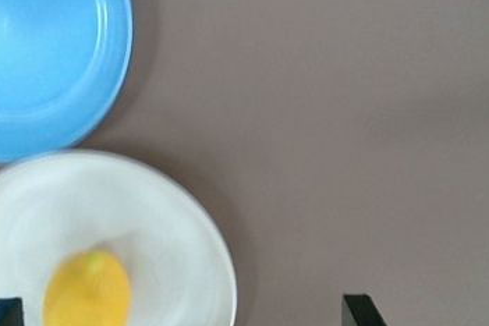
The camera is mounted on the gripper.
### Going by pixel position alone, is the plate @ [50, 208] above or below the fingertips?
Above

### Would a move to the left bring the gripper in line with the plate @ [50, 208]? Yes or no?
Yes

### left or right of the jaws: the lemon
left

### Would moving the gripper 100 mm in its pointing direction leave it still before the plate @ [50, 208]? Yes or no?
Yes

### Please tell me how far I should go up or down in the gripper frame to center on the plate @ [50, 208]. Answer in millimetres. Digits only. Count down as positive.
43

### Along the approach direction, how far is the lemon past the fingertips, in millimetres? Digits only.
208

